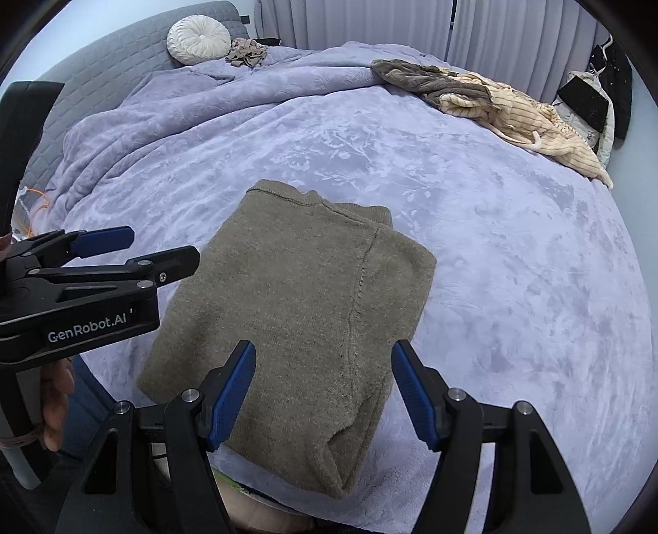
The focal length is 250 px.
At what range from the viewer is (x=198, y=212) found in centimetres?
32.1

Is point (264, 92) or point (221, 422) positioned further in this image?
point (264, 92)

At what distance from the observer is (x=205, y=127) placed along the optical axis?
1.462ft

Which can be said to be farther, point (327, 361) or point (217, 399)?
point (327, 361)

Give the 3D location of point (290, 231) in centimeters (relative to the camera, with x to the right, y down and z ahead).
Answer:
(-3.3, -5.1, 25.6)

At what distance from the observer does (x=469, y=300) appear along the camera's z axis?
23.5 cm

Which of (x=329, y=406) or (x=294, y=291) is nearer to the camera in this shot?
(x=329, y=406)

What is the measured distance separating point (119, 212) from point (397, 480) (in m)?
0.56

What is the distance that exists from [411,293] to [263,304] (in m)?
0.12

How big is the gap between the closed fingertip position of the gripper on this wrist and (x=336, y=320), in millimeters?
68

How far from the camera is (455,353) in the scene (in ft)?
0.68

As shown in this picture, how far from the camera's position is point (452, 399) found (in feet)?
0.23

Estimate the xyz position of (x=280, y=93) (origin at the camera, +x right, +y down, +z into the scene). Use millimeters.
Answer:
(-105, -469, 498)

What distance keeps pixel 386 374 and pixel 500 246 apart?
9.72 inches

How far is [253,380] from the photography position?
168mm

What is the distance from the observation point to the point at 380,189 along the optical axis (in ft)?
1.12

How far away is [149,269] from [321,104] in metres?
0.56

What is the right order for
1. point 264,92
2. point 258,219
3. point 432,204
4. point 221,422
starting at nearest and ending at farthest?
1. point 221,422
2. point 258,219
3. point 432,204
4. point 264,92

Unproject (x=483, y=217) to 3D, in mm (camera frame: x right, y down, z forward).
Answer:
(233, -92, 305)

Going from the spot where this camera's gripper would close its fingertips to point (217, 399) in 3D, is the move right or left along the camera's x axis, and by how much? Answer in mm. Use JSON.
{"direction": "left", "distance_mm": 36}

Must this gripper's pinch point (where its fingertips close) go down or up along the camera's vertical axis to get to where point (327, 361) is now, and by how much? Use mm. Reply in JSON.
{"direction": "down", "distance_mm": 22}

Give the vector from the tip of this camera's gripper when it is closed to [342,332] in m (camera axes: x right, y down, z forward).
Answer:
(0.015, 0.002, 0.061)

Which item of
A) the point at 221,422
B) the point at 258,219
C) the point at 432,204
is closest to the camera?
the point at 221,422

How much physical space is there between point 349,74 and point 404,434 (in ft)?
2.63

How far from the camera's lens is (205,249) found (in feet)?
0.75

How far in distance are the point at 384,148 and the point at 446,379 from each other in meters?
0.38

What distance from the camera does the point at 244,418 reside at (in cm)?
15.3
